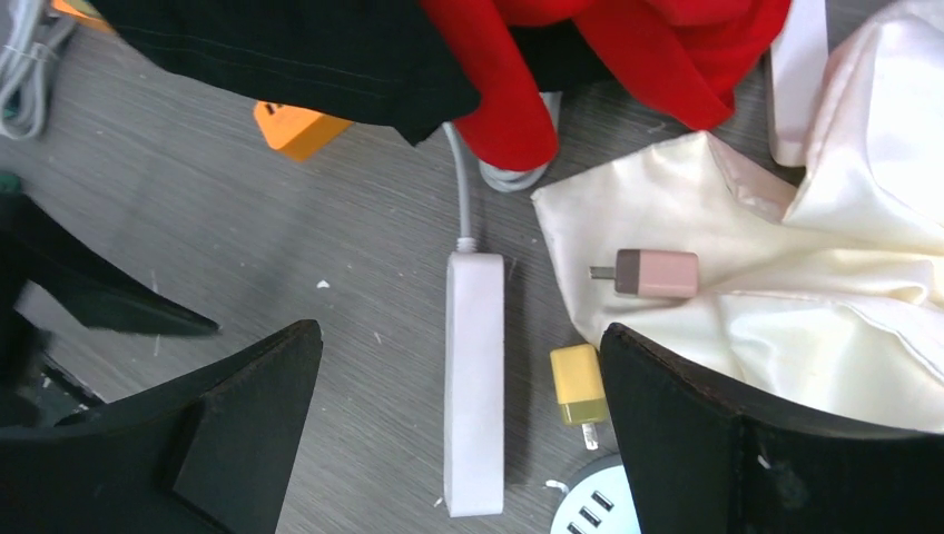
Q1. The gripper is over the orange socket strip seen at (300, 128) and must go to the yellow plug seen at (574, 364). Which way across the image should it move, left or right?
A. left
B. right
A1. B

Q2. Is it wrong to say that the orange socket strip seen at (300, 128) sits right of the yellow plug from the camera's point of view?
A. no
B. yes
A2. B

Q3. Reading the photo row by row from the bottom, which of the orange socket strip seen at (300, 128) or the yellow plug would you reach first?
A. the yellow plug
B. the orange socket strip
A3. A

